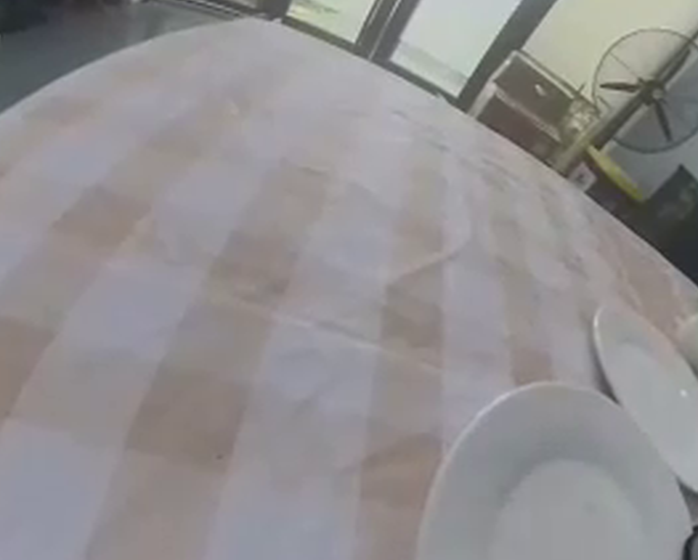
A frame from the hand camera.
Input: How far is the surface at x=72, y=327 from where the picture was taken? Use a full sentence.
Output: The surface at x=72, y=327 lies at roughly 0.12 m from the camera.
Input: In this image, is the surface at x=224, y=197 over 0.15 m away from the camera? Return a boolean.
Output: true
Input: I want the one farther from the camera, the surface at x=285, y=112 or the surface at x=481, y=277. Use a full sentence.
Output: Between the surface at x=285, y=112 and the surface at x=481, y=277, the greater distance from the camera belongs to the surface at x=285, y=112.
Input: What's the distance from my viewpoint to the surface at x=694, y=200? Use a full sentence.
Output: The distance between the lens and the surface at x=694, y=200 is 1.93 m.
